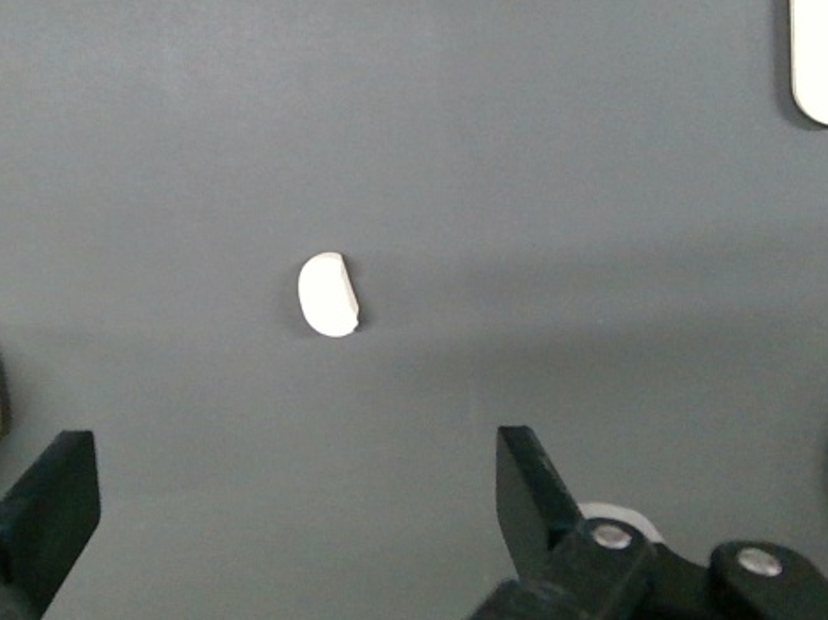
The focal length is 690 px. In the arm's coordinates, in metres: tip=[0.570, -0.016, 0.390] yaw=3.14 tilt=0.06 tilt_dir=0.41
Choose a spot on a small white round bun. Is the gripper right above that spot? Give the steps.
Small white round bun: at (331, 308)
Going straight down, the gripper lands at: (357, 235)
Gap right in the image ≈ -0.020 m
Gap up in the image ≈ -0.051 m
Image right, in the arm's axes = (cos(yaw), sin(yaw)) = (cos(3.14), sin(3.14)) = (-1.000, 0.002)
Image up, in the arm's axes = (-sin(yaw), cos(yaw)) = (-0.002, -1.000)
Move = gap right × image right + gap up × image up = -0.020 × (-1.000, 0.002) + (-0.051) × (-0.002, -1.000) = (0.020, 0.051) m
Goal = tip + move = (0.570, -0.016) + (0.020, 0.051) = (0.590, 0.035) m
Length of the move = √(0.020² + 0.051²) = 0.055 m
Lined up (within 0.02 m)? 0.055 ≥ 0.02, so no
